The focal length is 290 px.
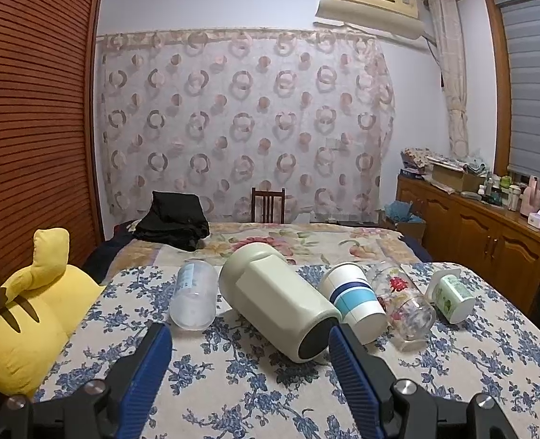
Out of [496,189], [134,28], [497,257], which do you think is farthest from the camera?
[134,28]

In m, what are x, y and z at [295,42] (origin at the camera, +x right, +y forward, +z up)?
(0.206, 1.892, 1.327)

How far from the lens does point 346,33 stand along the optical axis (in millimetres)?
1878

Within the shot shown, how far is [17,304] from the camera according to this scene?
1.359 feet

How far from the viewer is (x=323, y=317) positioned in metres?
0.256

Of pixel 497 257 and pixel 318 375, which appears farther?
pixel 497 257

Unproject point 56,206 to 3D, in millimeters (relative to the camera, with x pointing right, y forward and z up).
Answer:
(-758, 842, 69)

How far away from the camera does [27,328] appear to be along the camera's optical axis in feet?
1.291

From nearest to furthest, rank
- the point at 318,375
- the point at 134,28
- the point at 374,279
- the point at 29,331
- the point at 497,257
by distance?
1. the point at 318,375
2. the point at 374,279
3. the point at 29,331
4. the point at 497,257
5. the point at 134,28

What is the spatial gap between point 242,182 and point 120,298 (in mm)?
1822

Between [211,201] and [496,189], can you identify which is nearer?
[496,189]

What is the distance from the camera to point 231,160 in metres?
2.094

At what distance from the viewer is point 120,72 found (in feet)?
5.867

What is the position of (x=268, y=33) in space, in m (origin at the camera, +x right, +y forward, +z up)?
(0.010, 1.855, 1.393)

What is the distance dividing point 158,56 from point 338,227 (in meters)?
1.735

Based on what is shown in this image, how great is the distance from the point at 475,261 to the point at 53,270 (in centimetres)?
183.1

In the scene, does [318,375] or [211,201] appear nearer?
[318,375]

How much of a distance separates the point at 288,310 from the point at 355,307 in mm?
83

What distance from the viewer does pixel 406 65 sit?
1988 mm

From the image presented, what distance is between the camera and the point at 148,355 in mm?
85

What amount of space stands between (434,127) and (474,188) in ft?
2.759

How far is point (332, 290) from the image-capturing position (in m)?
0.332

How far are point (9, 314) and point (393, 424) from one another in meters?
0.647
